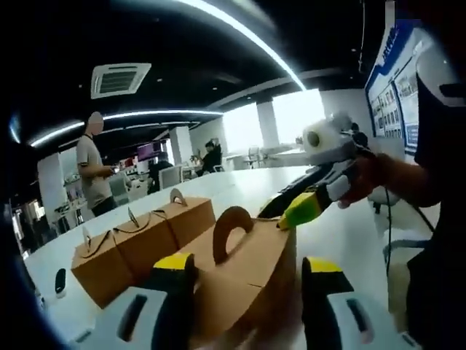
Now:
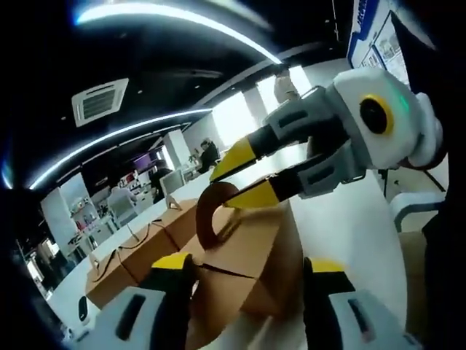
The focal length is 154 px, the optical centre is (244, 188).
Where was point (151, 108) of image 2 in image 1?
[165, 99]
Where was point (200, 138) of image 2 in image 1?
[205, 140]
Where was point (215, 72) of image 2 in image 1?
[235, 78]
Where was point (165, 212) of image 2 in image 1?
[168, 205]
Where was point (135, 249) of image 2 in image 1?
[132, 235]
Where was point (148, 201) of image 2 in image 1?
[142, 190]
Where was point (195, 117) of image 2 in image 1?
[205, 117]
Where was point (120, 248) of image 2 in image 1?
[116, 230]
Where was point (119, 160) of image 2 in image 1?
[122, 143]
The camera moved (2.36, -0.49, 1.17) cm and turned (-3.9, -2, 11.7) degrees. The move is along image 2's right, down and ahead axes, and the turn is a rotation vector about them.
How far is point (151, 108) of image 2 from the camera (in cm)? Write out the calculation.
Same point in image 1: (165, 99)
Lens distortion: too large to triangulate
Estimated depth ≈ 283.2 cm
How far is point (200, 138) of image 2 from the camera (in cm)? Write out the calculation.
Same point in image 1: (205, 140)
Lens distortion: small
Without the rotation = (205, 140) rotated by (3.9, 2, -11.7) degrees = (200, 137)
Disparity in y = 137 - 138 = -1 px, too small to triangulate
Estimated depth ≈ 541.7 cm
